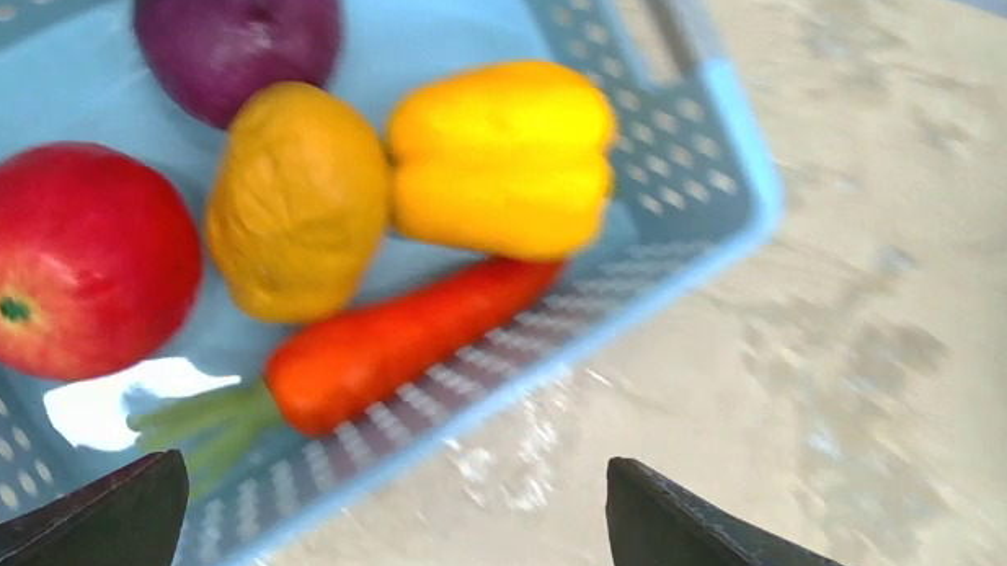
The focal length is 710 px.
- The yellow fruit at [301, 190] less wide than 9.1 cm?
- Yep.
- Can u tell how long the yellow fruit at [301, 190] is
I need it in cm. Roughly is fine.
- 8 cm.
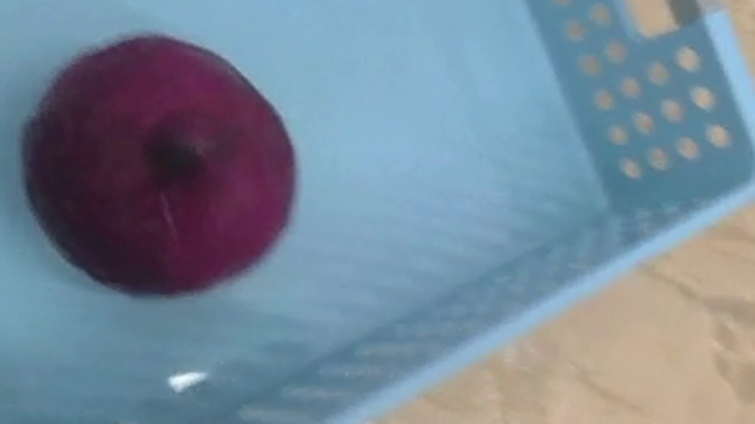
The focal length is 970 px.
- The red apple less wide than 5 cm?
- Nope.
